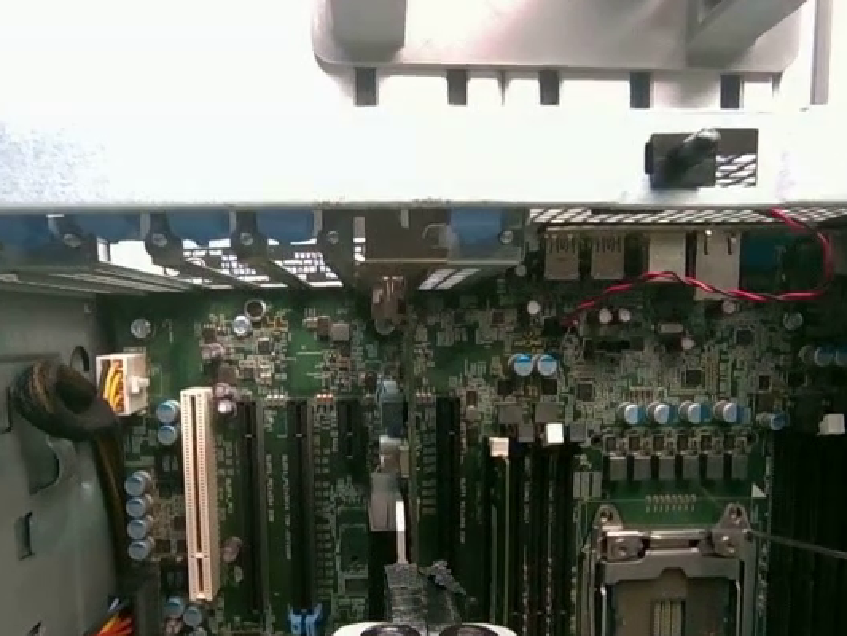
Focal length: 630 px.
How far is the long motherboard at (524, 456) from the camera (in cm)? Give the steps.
True size ≈ 27.4 cm
Edge pixels: (126, 437), (773, 469)
Size in the image = √((773 - 126)² + (469 - 437)²) = 648 px
Distance from the camera = focal length · true size / size in the image = 630 · 27.4 / 648 = 26.6 cm
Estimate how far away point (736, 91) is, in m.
0.269
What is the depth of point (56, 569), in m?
0.222
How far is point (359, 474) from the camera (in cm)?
26.3
